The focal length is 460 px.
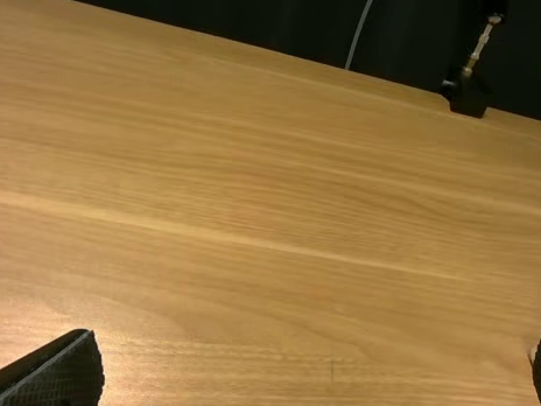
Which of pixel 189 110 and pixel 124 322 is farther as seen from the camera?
pixel 189 110

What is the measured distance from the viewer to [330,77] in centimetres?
56.4

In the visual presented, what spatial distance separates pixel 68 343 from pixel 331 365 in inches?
7.85

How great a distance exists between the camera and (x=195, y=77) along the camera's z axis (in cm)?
48.1

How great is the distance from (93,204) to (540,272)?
34.5 cm

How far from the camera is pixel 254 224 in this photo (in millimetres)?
330

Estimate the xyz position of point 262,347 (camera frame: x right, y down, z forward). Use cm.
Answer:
(-0.4, 8.0, 25.4)

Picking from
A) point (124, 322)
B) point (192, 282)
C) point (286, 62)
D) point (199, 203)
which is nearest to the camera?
point (124, 322)

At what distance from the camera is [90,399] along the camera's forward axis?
81 millimetres

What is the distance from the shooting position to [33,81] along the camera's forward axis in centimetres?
40.8

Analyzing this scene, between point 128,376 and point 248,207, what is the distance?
0.495 ft

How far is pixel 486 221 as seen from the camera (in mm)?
396

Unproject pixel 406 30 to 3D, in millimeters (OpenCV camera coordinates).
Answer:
(191, -243, 626)

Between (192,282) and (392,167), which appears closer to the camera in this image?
(192,282)

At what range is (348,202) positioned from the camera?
14.69 inches

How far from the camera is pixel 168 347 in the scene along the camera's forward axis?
24.3cm

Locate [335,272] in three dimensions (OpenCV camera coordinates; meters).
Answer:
(0.044, 0.047, 0.309)

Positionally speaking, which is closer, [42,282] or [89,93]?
[42,282]

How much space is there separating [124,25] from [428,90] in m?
0.427

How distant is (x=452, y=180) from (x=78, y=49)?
39.6 cm

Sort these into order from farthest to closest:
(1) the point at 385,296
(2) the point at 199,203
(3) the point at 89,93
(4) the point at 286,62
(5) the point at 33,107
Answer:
1. (4) the point at 286,62
2. (3) the point at 89,93
3. (5) the point at 33,107
4. (2) the point at 199,203
5. (1) the point at 385,296

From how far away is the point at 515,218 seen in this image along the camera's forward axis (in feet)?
1.345

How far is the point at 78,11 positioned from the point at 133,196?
330 mm
